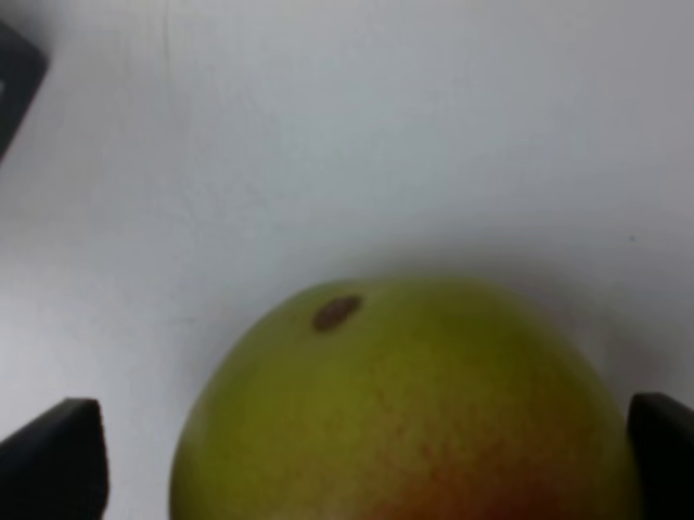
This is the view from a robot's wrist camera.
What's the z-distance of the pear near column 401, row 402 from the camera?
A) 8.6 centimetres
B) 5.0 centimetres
A
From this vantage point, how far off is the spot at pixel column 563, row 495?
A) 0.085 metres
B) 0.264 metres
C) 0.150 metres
A
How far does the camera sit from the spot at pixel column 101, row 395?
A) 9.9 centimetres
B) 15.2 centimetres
B
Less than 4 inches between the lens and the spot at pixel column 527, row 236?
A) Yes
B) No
B
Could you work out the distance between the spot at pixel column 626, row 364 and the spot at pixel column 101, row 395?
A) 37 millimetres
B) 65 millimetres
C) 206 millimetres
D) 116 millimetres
D
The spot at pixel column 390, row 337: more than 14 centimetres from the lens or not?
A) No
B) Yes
A
